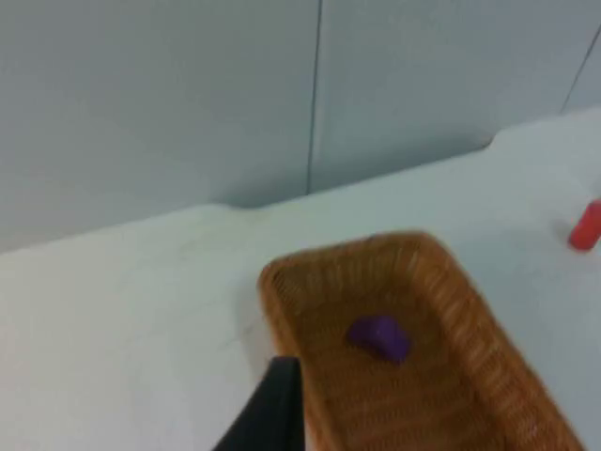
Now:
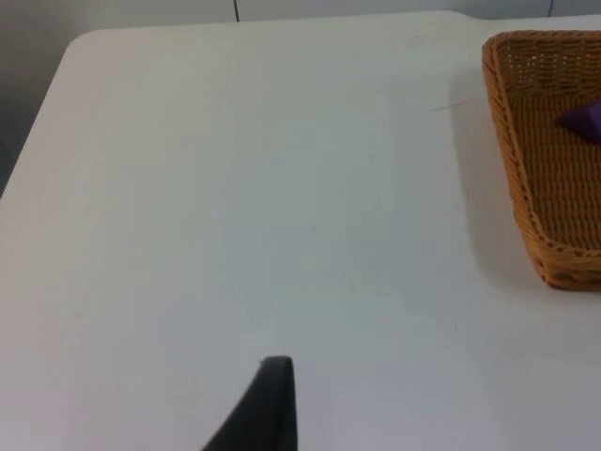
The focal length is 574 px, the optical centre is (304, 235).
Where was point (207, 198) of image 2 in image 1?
out of view
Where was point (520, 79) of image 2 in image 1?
[302, 296]
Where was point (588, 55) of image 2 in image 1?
[358, 262]
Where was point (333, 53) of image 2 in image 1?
[97, 287]
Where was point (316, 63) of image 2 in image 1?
[79, 307]
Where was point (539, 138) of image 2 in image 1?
[335, 366]
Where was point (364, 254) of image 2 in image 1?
out of view
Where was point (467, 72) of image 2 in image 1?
[248, 286]
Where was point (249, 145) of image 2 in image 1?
out of view
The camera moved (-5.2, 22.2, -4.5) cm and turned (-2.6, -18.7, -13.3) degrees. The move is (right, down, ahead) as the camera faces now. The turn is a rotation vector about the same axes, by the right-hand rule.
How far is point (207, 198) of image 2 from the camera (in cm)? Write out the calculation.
Match in image 1: out of view, so can't triangulate
Depth by eye ≈ 55.4 cm
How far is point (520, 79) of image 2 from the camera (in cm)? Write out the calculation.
Match in image 1: (302, 296)
Lens distortion: small
Without the rotation = (302, 296) rotated by (2.6, 18.7, 13.3) degrees = (482, 292)
Parallax in y = 292 − 79 = 213 px
Pixels from centre = 292 − 235 = 57 px
Depth = (focal length × move down − pixels from centre × move ahead) ÷ parallax = (574 × 22.2 − 57 × (-4.5)) ÷ 213 = (12742.8 − (-256.5)) ÷ 213 = 12999.3 ÷ 213 = 61.0 cm
